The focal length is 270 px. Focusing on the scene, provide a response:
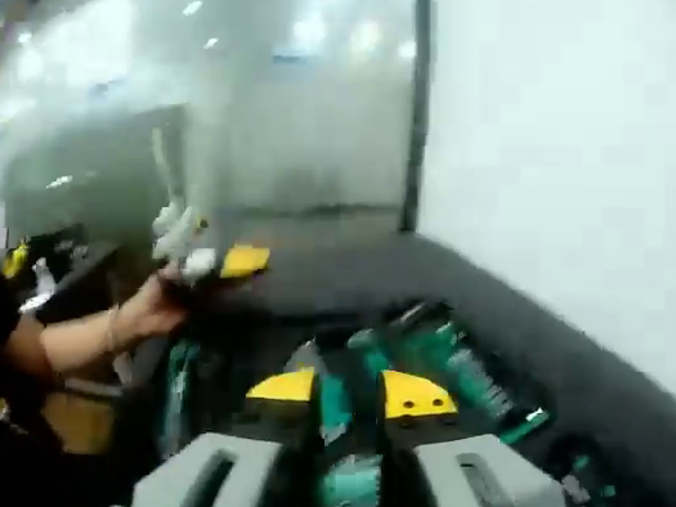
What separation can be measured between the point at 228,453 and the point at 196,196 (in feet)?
2.800

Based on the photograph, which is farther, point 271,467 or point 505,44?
point 505,44

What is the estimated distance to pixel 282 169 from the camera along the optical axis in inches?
31.29

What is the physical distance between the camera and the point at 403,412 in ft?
0.245

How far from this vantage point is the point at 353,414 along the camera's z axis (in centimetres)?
20.3

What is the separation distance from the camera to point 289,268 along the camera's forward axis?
0.583 meters

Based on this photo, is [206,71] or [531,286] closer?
[531,286]

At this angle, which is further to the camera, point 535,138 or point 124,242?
point 124,242

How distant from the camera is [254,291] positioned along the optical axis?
469 mm

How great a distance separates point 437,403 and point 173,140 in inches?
35.46

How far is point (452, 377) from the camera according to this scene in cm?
24.1

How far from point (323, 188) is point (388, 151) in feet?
0.817

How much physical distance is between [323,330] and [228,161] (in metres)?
0.647

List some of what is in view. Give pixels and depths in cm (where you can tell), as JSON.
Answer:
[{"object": "wall", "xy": [587, 133]}, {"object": "toolbox", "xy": [497, 384], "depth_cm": 22.1}]

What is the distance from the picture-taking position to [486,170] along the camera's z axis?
573 millimetres

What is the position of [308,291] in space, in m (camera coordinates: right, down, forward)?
(-0.053, 0.068, 0.480)

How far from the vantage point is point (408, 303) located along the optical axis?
38.4cm

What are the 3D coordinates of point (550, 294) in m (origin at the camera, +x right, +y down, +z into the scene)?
(0.416, 0.084, 0.412)
